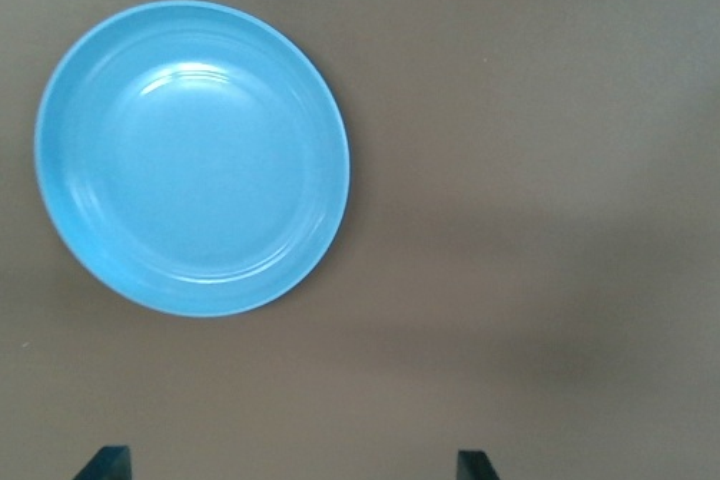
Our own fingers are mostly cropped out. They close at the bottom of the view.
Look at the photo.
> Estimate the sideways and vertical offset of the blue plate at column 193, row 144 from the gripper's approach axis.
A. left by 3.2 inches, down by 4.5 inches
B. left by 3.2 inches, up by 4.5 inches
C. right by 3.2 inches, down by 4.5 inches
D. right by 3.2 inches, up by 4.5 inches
B
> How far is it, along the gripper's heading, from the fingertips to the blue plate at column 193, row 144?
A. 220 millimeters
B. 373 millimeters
A
